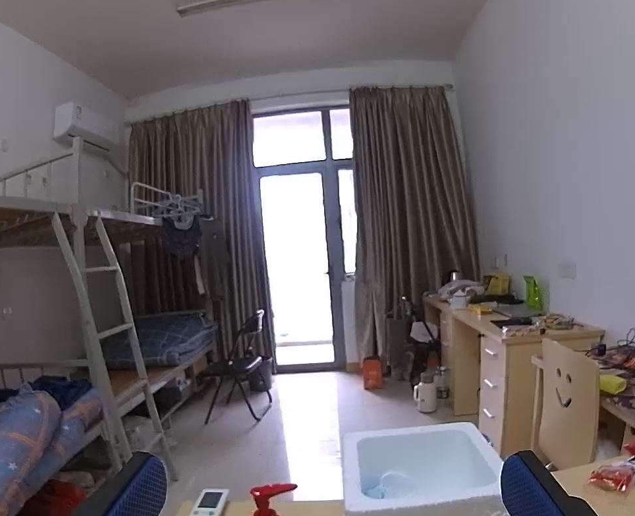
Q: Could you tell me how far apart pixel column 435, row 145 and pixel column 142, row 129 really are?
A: 2.95 m.
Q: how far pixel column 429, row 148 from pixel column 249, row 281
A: 2.11 m.
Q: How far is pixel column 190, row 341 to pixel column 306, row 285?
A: 1.27 m.
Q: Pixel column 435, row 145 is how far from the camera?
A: 3.67 m.
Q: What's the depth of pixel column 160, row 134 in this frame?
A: 3.86 m.
